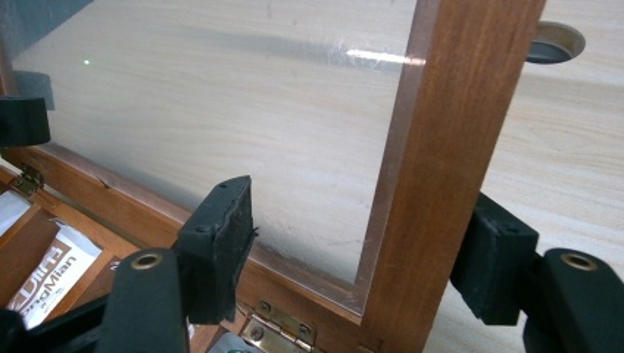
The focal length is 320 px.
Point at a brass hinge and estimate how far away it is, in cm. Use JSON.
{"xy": [27, 183], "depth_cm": 17.8}
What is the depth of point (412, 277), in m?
0.07
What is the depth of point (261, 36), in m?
0.30
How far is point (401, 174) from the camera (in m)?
0.07
